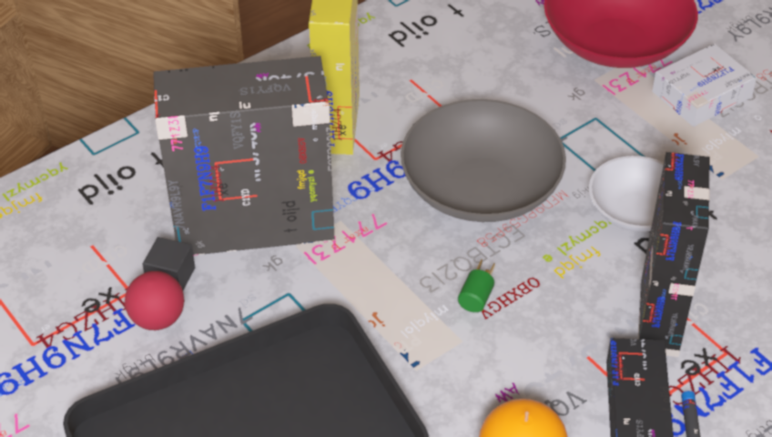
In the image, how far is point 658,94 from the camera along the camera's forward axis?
156.6 centimetres

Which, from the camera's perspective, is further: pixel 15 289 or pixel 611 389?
pixel 15 289

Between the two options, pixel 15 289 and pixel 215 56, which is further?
pixel 215 56

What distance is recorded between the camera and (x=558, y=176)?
4.736 feet

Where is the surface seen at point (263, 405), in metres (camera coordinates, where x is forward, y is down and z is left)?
(1.294, 0.166, 0.109)

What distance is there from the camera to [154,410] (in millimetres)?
1291

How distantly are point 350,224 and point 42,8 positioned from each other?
110.8cm

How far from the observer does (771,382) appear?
1.312m

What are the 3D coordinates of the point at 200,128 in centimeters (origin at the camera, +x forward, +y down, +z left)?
(129.5, -8.0, 16.5)

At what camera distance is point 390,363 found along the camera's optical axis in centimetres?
132.8

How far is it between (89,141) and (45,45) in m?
0.955

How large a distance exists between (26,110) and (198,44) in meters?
0.498

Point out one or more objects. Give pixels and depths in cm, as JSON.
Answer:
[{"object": "charger", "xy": [476, 289], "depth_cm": 135.3}, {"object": "box", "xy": [704, 85], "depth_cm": 153.7}]

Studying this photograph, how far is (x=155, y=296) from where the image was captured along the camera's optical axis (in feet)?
4.322

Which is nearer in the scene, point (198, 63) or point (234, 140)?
point (234, 140)

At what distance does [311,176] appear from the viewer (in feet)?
4.458

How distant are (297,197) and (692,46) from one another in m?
0.522

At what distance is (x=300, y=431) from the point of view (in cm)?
127.4
